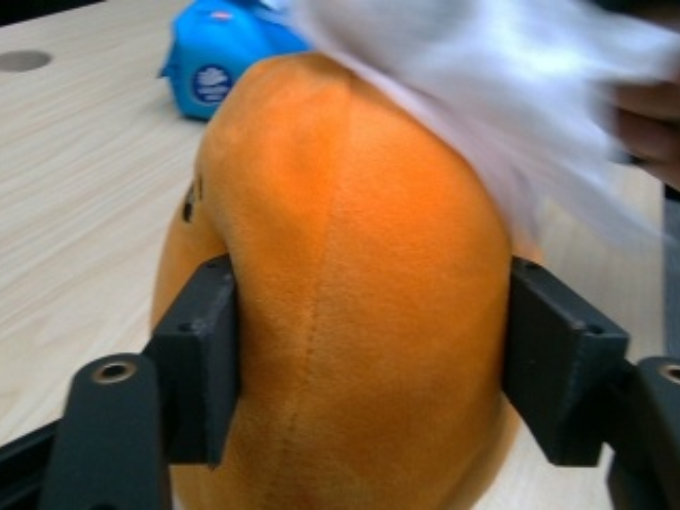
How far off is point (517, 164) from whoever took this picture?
roughly 8 cm
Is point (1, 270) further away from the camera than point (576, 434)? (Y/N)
Y
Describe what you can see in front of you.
An orange plush toy is between two black gripper jaws above a light wood-grain table. A hand at the right holds a blurry white tissue or cloth against the top of the toy. A blue pack sits on the table behind it.
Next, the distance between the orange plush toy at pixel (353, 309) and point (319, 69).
roughly 5 cm
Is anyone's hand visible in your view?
Yes, at the right edge.
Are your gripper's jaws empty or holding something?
The jaws are closed around an orange plush toy.
